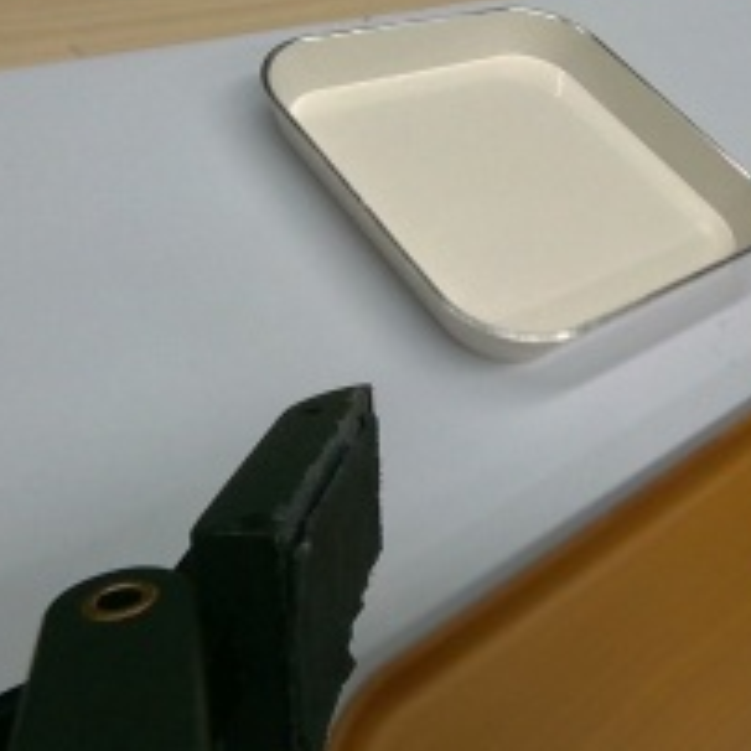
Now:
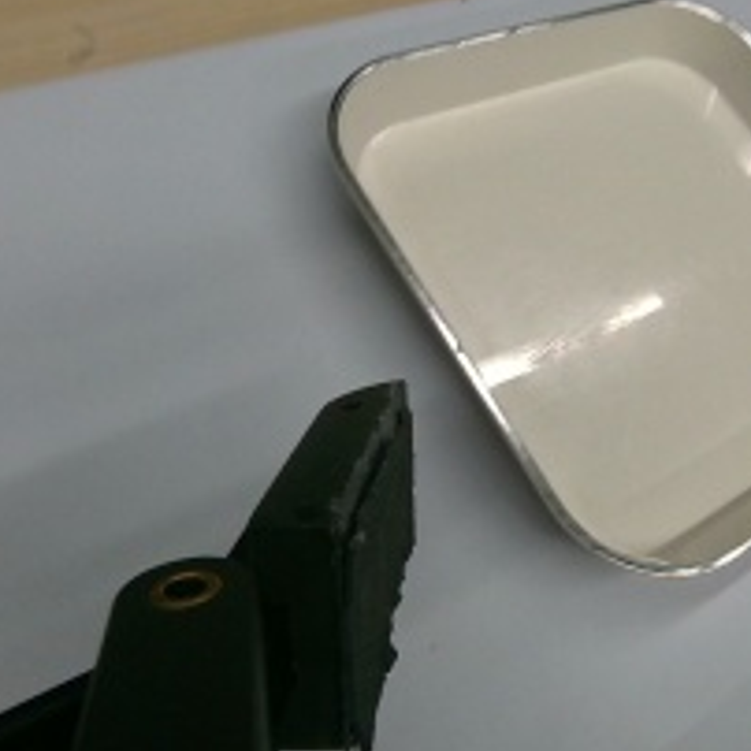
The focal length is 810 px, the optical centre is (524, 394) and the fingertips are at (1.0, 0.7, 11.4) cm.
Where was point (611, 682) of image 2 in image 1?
[511, 431]
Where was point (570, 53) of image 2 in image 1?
[449, 46]
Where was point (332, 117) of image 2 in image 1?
[265, 75]
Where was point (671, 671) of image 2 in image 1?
[559, 425]
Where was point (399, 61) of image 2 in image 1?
[314, 39]
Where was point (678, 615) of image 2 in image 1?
[563, 391]
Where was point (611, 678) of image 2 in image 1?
[511, 428]
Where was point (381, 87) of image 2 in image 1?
[301, 57]
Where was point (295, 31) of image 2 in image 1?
[238, 35]
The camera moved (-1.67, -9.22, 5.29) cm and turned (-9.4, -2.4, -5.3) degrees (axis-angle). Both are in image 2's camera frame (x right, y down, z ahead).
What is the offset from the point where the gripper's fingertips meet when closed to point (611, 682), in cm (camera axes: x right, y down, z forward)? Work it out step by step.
Same point in image 1: (511, 431)
Lens distortion: small
Without the rotation = (511, 431) rotated by (9.4, 2.4, 5.3) degrees = (548, 298)
Disparity in y = 298 - 682 = -384 px
Pixels from centre = 298 - 394 = -96 px
Depth = (focal length × move down - pixels from centre × move ahead) / disparity = (810 × (-9.22) - (-96) × 5.29) / (-384) = (-7468.2 - (-507.84)) / (-384) = -6960.36 / (-384) = 18.1 cm
Right of the camera = (x - centre x) × depth / focal length = (611 - 524) × 18.1 / 810 = 1.9 cm
Down from the camera = (y - centre y) × depth / focal length = (682 - 394) × 18.1 / 810 = 6.4 cm
From the fingertips = (right, down, depth) - fingertips = (1.9, 6.4, 18.1) - (1.0, 0.7, 11.4) = (0.9, 5.7, 6.7) cm
Between the fingers? no
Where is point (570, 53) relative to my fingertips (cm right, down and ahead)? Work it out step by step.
Same point in image 1: (449, 46)
Lens distortion: small
Without the rotation = (449, 46) rotated by (9.4, 2.4, 5.3) degrees = (520, -128)
Disparity in y = -128 - 53 = -181 px
Pixels from centre = -128 - 394 = -522 px
Depth = (focal length × move down - pixels from centre × move ahead) / disparity = (810 × (-9.22) - (-522) × 5.29) / (-181) = (-7468.2 - (-2761.38)) / (-181) = -4706.82 / (-181) = 26.0 cm
Right of the camera = (x - centre x) × depth / focal length = (570 - 524) × 26.0 / 810 = 1.5 cm
Down from the camera = (y - centre y) × depth / focal length = (53 - 394) × 26.0 / 810 = -10.9 cm
From the fingertips = (right, down, depth) - fingertips = (1.5, -10.9, 26.0) - (1.0, 0.7, 11.4) = (0.5, -11.6, 14.6) cm
Between the fingers? no
